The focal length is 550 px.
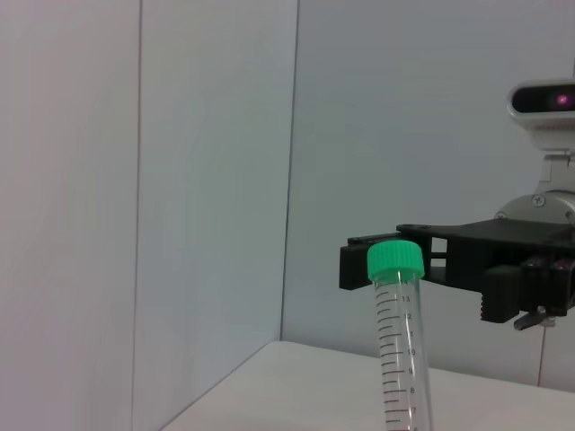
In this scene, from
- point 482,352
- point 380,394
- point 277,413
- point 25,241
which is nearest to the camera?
point 25,241

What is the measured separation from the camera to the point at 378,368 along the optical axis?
800 millimetres

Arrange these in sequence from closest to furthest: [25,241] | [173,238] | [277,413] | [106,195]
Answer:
[25,241], [106,195], [173,238], [277,413]

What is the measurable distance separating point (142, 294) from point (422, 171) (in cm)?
45.4

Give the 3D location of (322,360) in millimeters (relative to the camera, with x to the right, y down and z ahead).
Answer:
(60, 212, 815)

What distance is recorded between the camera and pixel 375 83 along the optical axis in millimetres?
804

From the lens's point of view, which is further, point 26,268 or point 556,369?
point 556,369

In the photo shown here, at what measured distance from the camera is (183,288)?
60.3cm

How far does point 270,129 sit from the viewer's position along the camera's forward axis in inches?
30.34

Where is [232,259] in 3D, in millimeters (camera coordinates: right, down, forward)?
(-64, 53, 707)

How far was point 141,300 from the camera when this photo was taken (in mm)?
532

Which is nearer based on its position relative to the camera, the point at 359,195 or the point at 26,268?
the point at 26,268

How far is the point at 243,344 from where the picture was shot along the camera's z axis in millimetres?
772

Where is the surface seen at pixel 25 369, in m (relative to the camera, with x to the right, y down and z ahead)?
(-0.188, 0.112, 0.407)

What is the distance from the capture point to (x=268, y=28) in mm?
727

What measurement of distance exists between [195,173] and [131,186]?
11.0 cm

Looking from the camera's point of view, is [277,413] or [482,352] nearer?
[277,413]

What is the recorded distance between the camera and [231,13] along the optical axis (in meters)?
0.629

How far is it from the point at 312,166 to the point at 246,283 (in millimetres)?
217

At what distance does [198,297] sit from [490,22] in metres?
0.532

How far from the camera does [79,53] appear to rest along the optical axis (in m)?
0.418

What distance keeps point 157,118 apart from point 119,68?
0.220 feet

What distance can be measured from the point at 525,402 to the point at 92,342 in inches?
21.89
